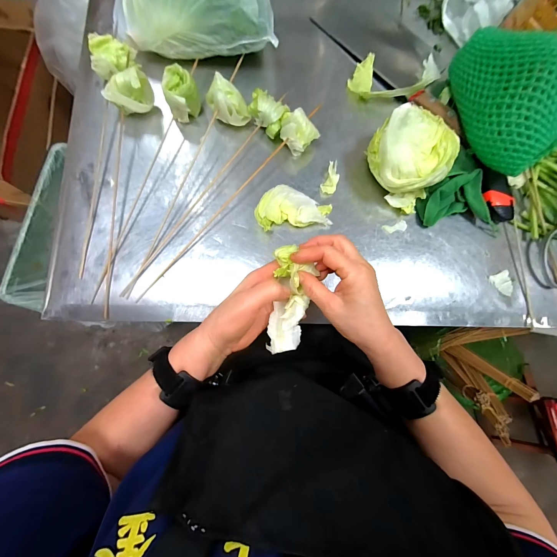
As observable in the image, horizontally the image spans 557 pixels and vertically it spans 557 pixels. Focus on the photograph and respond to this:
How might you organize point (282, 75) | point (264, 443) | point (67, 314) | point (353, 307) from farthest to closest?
point (282, 75) > point (67, 314) > point (353, 307) > point (264, 443)

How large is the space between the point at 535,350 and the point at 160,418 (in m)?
1.351

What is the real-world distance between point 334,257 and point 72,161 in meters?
0.434

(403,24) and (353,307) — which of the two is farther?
(403,24)

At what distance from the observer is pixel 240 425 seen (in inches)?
8.35

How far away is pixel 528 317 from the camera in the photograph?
0.408m

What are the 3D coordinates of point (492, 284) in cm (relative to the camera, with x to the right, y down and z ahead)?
(32.4, 0.8, 40.3)

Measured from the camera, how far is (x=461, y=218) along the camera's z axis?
42.0cm

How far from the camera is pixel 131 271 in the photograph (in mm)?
385

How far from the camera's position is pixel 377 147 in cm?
37.1

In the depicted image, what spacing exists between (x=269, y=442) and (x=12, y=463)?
0.195 metres

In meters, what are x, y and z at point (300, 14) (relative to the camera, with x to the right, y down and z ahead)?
(0.040, -0.464, 0.469)

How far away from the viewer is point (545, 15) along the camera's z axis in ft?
1.275

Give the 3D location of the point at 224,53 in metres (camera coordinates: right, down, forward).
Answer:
(-0.084, -0.352, 0.417)

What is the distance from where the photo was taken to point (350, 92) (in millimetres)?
448

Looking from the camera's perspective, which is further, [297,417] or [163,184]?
[163,184]

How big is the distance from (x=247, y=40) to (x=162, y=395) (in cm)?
49.6

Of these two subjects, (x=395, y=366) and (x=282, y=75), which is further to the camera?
(x=282, y=75)

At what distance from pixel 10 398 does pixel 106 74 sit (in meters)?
1.251

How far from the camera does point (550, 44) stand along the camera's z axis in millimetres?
344

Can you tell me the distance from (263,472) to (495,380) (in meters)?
0.886

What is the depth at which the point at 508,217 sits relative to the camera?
410 mm

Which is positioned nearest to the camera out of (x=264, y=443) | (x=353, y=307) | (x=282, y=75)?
(x=264, y=443)
